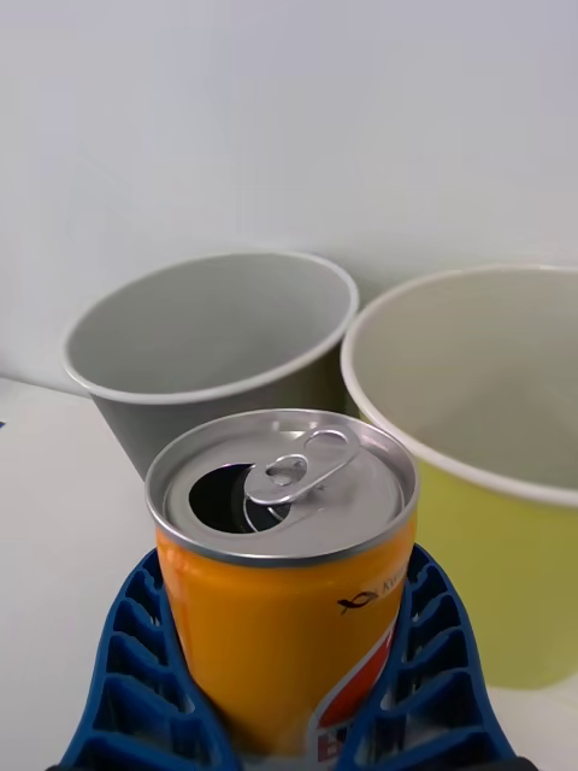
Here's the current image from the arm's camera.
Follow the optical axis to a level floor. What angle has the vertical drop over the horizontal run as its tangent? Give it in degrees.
36 deg
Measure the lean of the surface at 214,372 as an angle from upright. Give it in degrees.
14 deg
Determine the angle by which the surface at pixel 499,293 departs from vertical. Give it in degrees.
7 deg
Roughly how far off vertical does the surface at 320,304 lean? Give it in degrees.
10 deg
